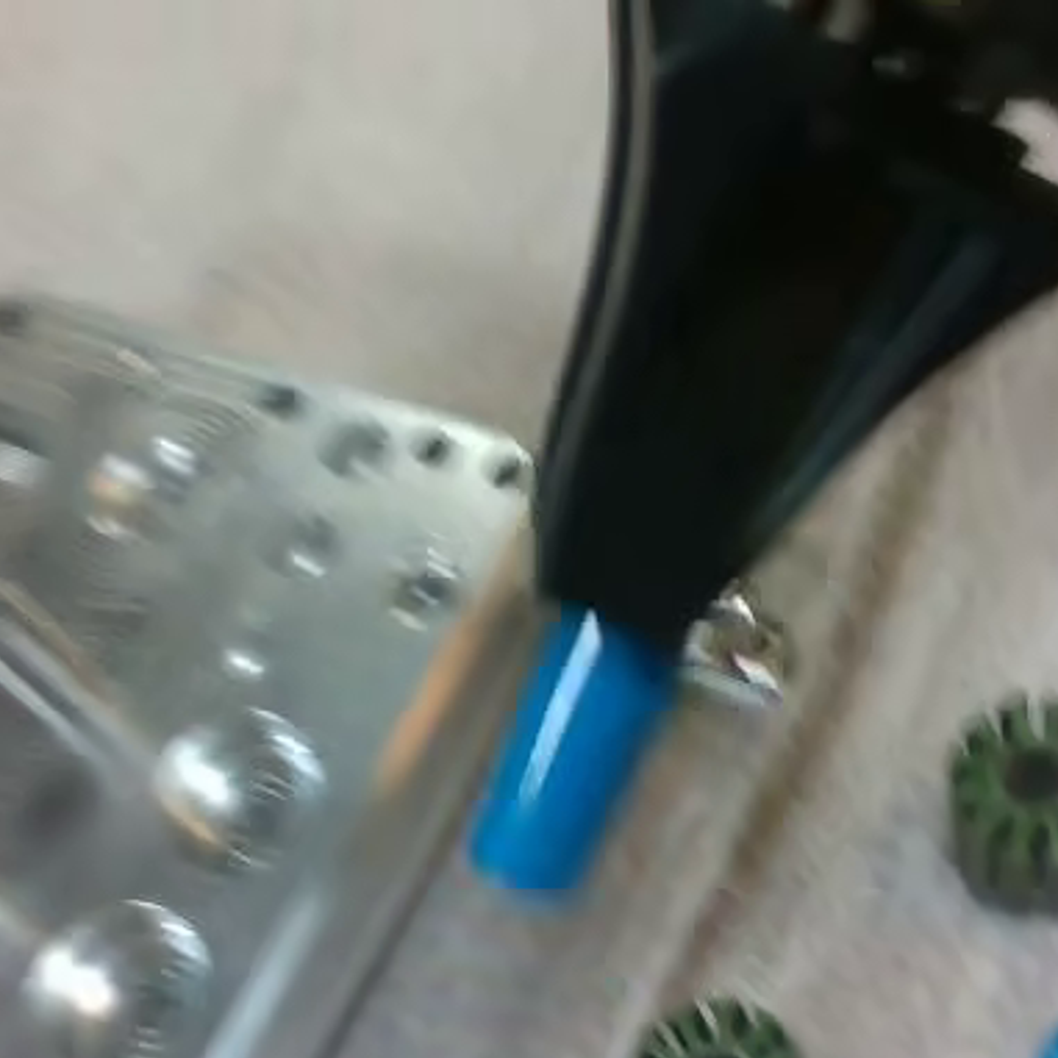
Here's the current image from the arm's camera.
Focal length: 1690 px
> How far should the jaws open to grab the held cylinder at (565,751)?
Close to 0.015 m.
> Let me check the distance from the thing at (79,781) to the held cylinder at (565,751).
Close to 0.226 m.
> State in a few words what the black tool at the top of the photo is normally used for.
Gripping and moving objects
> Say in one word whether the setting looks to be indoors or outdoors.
Indoors
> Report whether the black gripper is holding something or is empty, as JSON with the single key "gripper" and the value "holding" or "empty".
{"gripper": "holding"}
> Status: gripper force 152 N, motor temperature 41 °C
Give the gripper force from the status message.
152 N
